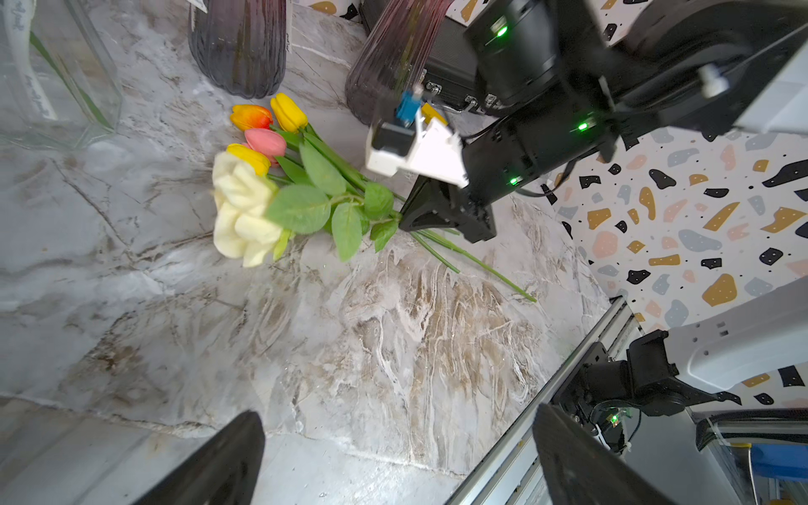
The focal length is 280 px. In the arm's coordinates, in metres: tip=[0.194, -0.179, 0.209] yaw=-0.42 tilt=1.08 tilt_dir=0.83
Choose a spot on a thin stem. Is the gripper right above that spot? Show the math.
Thin stem: pixel (455, 270)
Spot straight below the gripper: (283, 431)
Error right in the image: about 0.207 m
Error up in the image: about 0.198 m
Image right, in the arm's axes = (cos(yaw), sin(yaw)) = (cos(-0.42), sin(-0.42)) = (0.913, -0.408)
Image up, in the arm's axes = (-sin(yaw), cos(yaw)) = (0.408, 0.913)
Move = error right * image right + error up * image up = 0.207 * (0.913, -0.408) + 0.198 * (0.408, 0.913) = (0.270, 0.096) m
Goal = tip + move = (0.194, -0.179) + (0.270, 0.096) = (0.464, -0.083) m
Length of the move = sqrt(0.270^2 + 0.096^2) = 0.287 m
Lined up (within 0.02 m)? 0.287 >= 0.02, so no
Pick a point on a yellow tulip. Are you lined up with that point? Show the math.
Yellow tulip: pixel (293, 120)
Spot straight below the gripper: (283, 431)
Error right in the image: about -0.056 m (as if seen from straight overhead; perspective puts the point's pixel right of the landing spot)
Error up in the image: about 0.295 m
Image right, in the arm's axes = (cos(yaw), sin(yaw)) = (cos(-0.42), sin(-0.42)) = (0.913, -0.408)
Image up, in the arm's axes = (-sin(yaw), cos(yaw)) = (0.408, 0.913)
Move = error right * image right + error up * image up = -0.056 * (0.913, -0.408) + 0.295 * (0.408, 0.913) = (0.069, 0.292) m
Goal = tip + move = (0.194, -0.179) + (0.069, 0.292) = (0.263, 0.113) m
Length of the move = sqrt(0.069^2 + 0.292^2) = 0.300 m
Lined up (within 0.02 m)? 0.300 >= 0.02, so no
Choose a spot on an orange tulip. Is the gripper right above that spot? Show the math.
Orange tulip: pixel (251, 116)
Spot straight below the gripper: (283, 431)
Error right in the image: about -0.098 m
Error up in the image: about 0.285 m
Image right, in the arm's axes = (cos(yaw), sin(yaw)) = (cos(-0.42), sin(-0.42)) = (0.913, -0.408)
Image up, in the arm's axes = (-sin(yaw), cos(yaw)) = (0.408, 0.913)
Move = error right * image right + error up * image up = -0.098 * (0.913, -0.408) + 0.285 * (0.408, 0.913) = (0.027, 0.300) m
Goal = tip + move = (0.194, -0.179) + (0.027, 0.300) = (0.221, 0.121) m
Length of the move = sqrt(0.027^2 + 0.300^2) = 0.301 m
Lined up (within 0.02 m)? 0.301 >= 0.02, so no
